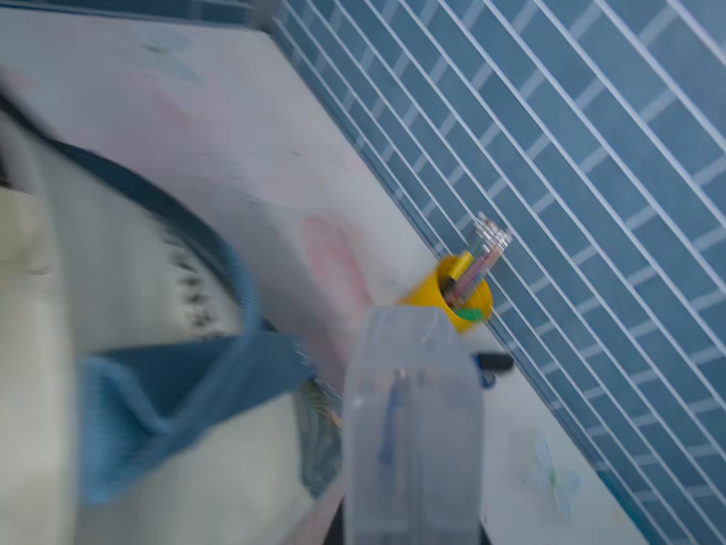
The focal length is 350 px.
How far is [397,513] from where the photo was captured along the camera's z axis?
0.077 meters

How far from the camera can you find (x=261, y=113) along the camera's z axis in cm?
63.1

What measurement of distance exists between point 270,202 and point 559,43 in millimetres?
446

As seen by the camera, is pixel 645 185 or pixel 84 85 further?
pixel 84 85

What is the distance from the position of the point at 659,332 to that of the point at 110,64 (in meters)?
0.838

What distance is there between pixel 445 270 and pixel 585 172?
237 mm

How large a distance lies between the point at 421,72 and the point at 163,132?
1.324ft

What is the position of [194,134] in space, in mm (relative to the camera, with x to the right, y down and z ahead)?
(-239, -185, 539)

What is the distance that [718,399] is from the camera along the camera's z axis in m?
0.421

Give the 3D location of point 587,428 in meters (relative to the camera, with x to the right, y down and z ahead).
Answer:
(0.385, 0.248, 0.558)

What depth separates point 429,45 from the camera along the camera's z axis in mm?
574

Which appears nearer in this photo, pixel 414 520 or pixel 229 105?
pixel 414 520

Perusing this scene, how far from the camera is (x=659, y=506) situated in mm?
510

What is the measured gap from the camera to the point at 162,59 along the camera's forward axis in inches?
23.04

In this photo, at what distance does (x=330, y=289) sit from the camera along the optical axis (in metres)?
0.511

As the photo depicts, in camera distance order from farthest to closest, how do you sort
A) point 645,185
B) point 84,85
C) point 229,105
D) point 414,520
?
point 229,105 → point 84,85 → point 645,185 → point 414,520

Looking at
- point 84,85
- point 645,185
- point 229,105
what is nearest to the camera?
point 645,185

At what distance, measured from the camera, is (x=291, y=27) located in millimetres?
768

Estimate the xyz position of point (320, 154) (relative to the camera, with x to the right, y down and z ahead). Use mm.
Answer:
(-72, -198, 652)

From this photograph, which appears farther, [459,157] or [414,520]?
[459,157]

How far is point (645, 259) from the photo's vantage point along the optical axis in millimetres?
438

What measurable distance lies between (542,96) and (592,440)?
52.5cm

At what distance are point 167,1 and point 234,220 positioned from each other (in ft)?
1.319
